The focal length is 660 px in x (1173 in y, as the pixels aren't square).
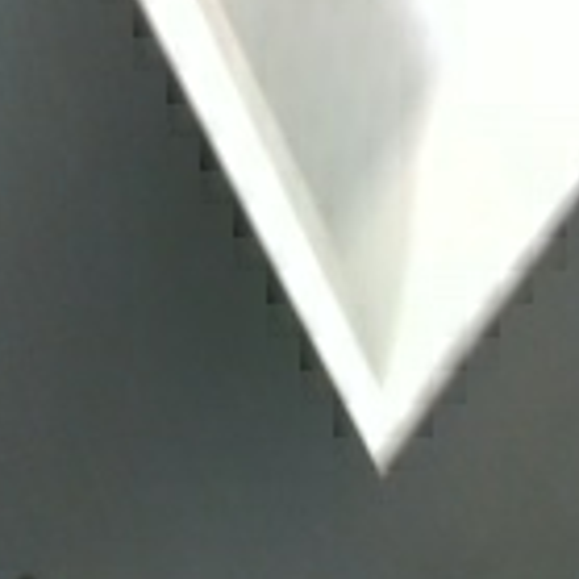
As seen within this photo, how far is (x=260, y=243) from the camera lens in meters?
0.14

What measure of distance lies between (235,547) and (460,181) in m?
0.07

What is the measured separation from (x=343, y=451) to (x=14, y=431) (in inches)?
2.79

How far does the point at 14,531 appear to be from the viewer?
142mm

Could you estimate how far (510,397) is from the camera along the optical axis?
151 millimetres

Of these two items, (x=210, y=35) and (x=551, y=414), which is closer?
(x=210, y=35)

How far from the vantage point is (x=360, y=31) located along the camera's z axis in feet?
0.42

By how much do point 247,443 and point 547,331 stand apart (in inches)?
2.68

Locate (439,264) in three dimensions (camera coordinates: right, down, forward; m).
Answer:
(0.024, -0.002, 0.107)

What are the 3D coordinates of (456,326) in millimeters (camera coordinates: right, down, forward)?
(25, 3, 99)

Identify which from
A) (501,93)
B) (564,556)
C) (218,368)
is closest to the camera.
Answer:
(501,93)

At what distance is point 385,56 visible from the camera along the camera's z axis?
0.13 meters

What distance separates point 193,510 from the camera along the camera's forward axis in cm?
14.7

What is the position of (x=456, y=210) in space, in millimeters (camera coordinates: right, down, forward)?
(28, -7, 111)

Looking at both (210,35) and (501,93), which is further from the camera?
(501,93)

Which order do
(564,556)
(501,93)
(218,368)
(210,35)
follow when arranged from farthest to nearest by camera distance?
(564,556)
(218,368)
(501,93)
(210,35)

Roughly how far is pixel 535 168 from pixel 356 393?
0.03 m

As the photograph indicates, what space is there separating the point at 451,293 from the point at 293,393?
0.05 m

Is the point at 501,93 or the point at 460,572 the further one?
the point at 460,572

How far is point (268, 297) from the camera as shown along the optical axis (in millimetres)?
138

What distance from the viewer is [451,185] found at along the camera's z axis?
0.12 meters

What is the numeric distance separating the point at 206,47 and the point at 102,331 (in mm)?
63

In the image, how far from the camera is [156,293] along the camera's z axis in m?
0.14
